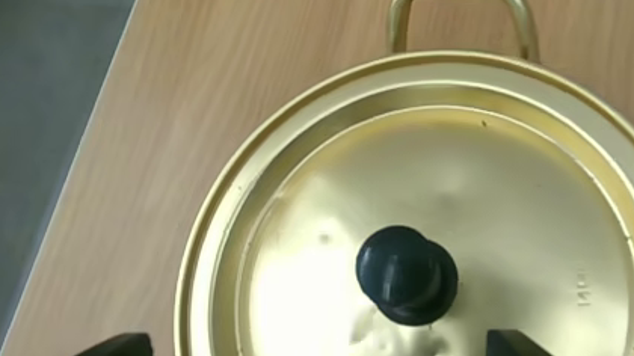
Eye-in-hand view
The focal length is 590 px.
So the gripper opens to 21 mm. Is the black knob narrow enough for it? Answer yes or no.
=> no
In the camera's frame, what displacement brings the black knob at pixel (406, 273) to where the lid at pixel (494, 239) is? Give left/right, up/down and forward/back.
=> right 29 mm, up 8 mm, forward 26 mm
